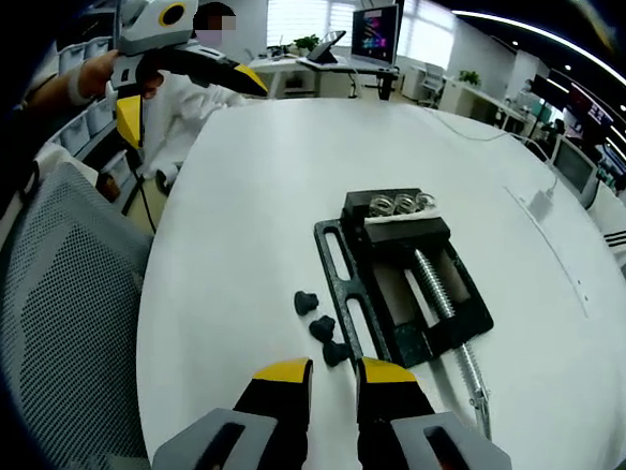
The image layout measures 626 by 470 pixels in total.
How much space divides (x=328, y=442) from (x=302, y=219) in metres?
0.199

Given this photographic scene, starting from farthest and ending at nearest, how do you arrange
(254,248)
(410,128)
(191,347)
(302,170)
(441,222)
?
(410,128), (302,170), (254,248), (441,222), (191,347)

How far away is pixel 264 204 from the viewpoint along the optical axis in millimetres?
247

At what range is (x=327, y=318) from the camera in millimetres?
154

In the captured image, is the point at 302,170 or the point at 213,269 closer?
the point at 213,269

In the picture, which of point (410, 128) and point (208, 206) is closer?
point (208, 206)

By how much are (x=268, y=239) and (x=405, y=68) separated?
455.7 cm

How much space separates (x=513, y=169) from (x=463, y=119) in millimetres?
326

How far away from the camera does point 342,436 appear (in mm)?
104

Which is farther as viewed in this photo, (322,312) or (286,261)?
(286,261)

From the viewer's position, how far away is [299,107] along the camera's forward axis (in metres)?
0.490

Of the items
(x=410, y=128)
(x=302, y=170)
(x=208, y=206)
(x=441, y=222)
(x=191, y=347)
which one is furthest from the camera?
(x=410, y=128)

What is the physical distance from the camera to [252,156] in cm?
32.1

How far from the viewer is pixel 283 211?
239mm

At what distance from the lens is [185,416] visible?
10.5cm

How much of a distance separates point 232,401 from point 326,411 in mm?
65

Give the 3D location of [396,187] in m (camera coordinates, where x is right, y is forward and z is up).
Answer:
(0.106, 0.276, 0.063)

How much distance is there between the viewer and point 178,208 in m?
0.245

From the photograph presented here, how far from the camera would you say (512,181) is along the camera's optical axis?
338 millimetres

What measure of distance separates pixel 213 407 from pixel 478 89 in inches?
174.12

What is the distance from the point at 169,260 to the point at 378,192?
0.213 metres

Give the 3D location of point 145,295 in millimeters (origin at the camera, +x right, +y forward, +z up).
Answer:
(-162, 168, -53)

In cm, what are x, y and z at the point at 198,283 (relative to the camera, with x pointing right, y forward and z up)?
(-10.1, 18.0, -4.1)
